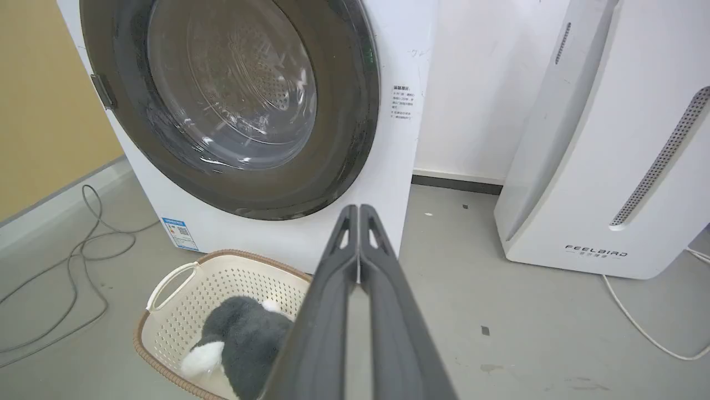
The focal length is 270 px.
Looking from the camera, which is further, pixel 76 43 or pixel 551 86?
pixel 551 86

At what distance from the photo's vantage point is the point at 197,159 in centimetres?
52.3

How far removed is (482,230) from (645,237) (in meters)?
0.37

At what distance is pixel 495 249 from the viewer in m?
0.79

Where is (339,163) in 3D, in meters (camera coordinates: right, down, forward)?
(-0.022, -0.052, 0.434)

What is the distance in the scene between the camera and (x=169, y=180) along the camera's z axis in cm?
59.5

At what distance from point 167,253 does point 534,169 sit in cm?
99.6

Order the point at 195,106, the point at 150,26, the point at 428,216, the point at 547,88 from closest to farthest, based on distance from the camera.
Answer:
the point at 150,26 → the point at 195,106 → the point at 547,88 → the point at 428,216

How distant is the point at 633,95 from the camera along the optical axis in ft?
1.44

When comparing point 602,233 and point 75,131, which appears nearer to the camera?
point 602,233

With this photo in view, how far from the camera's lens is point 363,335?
585 millimetres

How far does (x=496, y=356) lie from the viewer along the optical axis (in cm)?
55.4

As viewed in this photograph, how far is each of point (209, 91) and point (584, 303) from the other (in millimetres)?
954

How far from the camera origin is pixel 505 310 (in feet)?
2.10

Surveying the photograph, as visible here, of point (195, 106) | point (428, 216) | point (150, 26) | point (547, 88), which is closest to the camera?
point (150, 26)

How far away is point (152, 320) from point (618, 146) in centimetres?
90.1

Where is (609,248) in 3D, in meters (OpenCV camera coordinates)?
(0.611, 0.123, 0.631)

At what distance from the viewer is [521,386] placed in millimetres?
508

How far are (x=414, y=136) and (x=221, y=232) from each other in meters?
0.51

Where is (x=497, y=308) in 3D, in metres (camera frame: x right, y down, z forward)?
(0.344, 0.265, 0.644)

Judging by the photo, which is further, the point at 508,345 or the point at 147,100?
the point at 508,345

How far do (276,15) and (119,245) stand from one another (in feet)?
2.74

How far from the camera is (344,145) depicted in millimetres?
415
